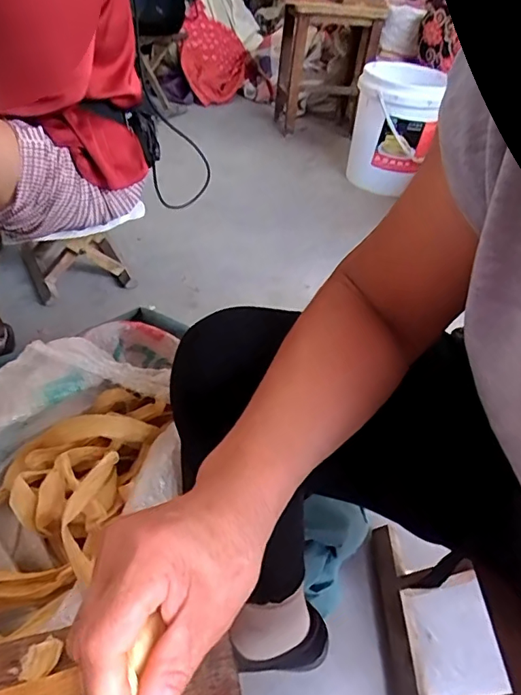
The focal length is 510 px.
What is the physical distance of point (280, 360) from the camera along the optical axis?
14.66 inches

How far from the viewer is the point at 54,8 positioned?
678mm

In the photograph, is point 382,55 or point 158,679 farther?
point 382,55

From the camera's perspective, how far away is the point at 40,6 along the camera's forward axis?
65.9 cm

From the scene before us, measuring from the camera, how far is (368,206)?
151.0cm

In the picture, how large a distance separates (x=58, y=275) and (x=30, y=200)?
0.349 meters

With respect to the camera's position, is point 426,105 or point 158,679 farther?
point 426,105

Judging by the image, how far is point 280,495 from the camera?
0.955 ft

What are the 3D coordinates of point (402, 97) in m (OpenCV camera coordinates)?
(0.404, -0.712, 1.454)

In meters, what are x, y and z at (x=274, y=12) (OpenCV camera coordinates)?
(0.067, -1.615, 2.460)

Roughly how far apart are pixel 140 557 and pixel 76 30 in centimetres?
78.9

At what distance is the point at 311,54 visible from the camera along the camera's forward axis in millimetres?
2105

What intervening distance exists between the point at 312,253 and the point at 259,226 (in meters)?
0.217

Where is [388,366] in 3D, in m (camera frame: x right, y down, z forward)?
(0.095, 0.014, 0.378)

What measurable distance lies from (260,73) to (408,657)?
2233 millimetres

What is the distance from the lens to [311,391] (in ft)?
1.080

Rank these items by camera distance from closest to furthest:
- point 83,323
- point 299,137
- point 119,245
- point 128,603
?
point 128,603
point 83,323
point 119,245
point 299,137

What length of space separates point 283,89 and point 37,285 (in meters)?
1.341

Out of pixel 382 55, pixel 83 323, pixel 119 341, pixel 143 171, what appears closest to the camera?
pixel 119 341

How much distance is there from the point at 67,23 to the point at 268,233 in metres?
0.796

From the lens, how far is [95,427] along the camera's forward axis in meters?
0.535

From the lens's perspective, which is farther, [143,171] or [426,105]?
[426,105]

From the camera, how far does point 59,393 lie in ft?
1.667
